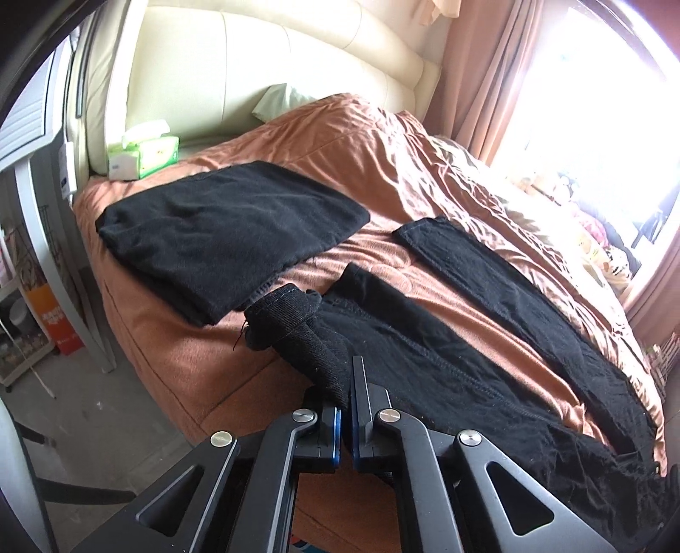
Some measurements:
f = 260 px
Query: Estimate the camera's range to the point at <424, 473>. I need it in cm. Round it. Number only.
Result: 5
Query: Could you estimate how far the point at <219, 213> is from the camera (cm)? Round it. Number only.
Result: 23
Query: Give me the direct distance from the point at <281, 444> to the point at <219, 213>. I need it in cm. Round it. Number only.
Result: 23
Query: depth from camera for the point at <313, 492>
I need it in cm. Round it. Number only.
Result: 13
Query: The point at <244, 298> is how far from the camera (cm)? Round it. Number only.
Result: 18
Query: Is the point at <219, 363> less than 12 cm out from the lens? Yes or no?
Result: no
